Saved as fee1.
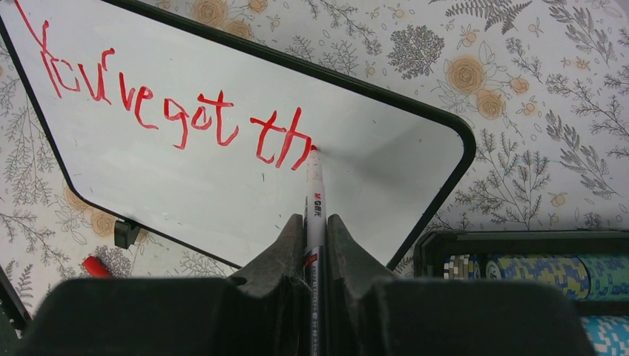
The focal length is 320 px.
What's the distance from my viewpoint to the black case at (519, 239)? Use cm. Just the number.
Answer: 27.5
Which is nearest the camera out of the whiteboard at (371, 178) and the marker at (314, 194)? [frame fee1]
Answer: marker
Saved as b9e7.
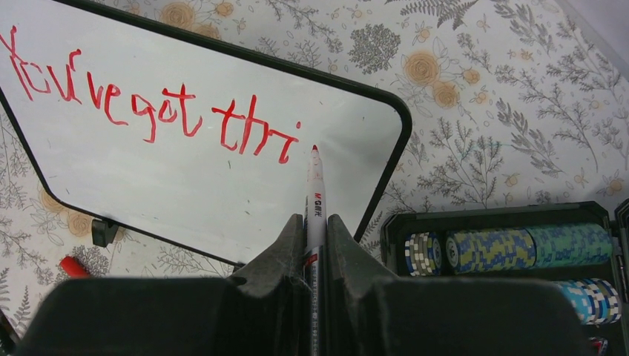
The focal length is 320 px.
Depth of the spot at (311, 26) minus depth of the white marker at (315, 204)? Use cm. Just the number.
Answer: 22.6
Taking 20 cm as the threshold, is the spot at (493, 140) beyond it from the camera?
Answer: yes
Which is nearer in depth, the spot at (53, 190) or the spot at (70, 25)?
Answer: spot at (70, 25)
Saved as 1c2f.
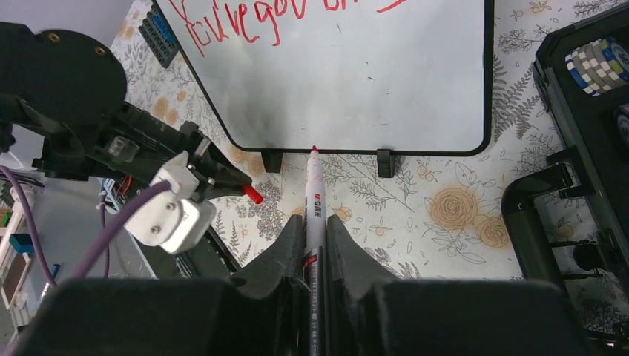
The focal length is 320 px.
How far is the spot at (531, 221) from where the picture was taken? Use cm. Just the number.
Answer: 25.6
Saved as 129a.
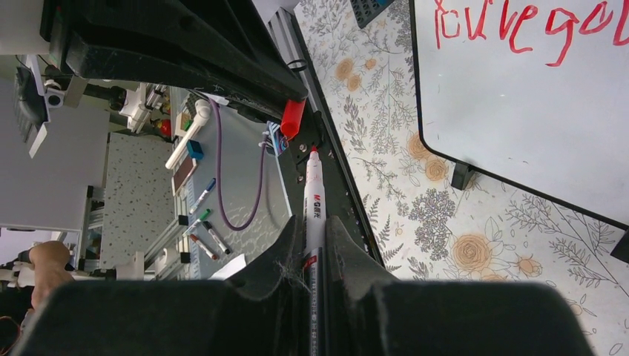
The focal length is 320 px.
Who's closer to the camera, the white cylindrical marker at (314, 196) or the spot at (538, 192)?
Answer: white cylindrical marker at (314, 196)
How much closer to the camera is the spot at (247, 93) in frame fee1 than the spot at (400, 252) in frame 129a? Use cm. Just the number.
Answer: 23.2
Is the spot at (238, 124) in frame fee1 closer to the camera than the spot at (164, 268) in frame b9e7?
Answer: yes
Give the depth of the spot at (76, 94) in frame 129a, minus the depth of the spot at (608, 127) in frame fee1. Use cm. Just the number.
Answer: 47.5
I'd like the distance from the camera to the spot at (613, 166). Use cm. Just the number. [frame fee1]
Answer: 32.8
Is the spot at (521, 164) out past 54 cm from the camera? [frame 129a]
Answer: no
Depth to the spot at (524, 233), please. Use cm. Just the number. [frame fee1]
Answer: 28.4
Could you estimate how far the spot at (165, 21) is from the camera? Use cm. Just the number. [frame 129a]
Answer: 15.6
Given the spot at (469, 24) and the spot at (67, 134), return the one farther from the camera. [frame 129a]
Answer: spot at (67, 134)
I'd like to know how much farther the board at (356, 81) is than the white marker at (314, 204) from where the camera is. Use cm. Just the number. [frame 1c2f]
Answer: 13.4
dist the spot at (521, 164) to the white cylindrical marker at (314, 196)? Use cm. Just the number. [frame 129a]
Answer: 23.5
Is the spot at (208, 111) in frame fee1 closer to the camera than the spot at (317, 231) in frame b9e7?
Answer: no
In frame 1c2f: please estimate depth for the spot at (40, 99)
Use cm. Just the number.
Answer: 18.3
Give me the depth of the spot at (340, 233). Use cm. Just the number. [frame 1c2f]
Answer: 11.4
